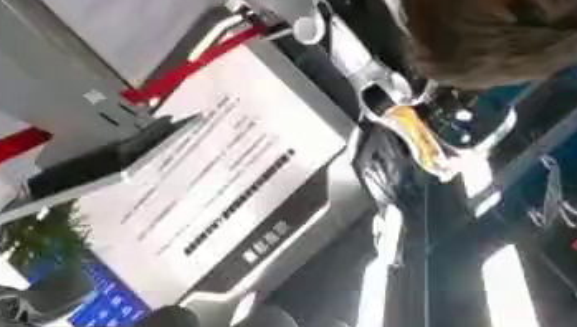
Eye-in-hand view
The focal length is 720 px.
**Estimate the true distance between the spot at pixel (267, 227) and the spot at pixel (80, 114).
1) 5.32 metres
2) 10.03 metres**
1)

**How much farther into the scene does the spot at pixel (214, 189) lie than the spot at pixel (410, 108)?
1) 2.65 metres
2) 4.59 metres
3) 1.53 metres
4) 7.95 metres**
2)

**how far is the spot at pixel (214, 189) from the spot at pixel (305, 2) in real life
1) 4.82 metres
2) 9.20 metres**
1)

